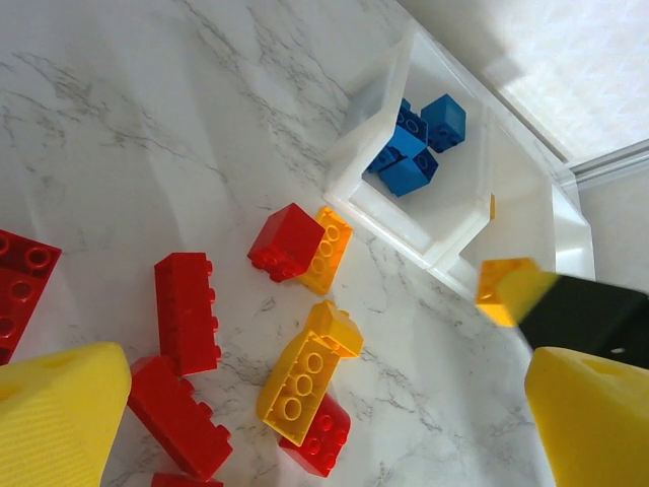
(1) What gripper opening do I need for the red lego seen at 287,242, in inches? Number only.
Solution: 1.6
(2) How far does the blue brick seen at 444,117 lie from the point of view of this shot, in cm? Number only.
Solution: 36.5
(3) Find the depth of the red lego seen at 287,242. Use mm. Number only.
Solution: 258
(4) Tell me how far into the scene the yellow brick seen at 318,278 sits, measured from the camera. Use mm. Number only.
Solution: 294
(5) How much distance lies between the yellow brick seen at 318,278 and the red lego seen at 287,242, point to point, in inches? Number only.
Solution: 1.9
